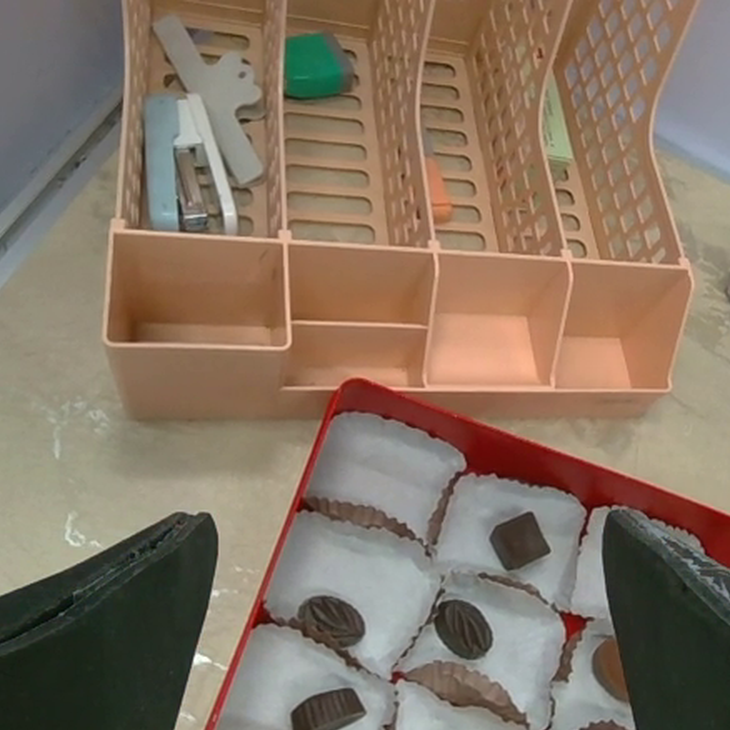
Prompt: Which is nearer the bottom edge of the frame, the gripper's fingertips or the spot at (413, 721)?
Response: The spot at (413, 721).

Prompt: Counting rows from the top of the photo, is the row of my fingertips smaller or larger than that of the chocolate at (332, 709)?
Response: Smaller.

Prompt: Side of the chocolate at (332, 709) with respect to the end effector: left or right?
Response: Left.

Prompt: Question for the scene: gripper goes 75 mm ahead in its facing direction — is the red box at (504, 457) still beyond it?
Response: Yes.

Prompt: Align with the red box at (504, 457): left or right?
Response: Right.

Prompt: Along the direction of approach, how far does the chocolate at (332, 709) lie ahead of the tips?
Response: 4.3 cm.

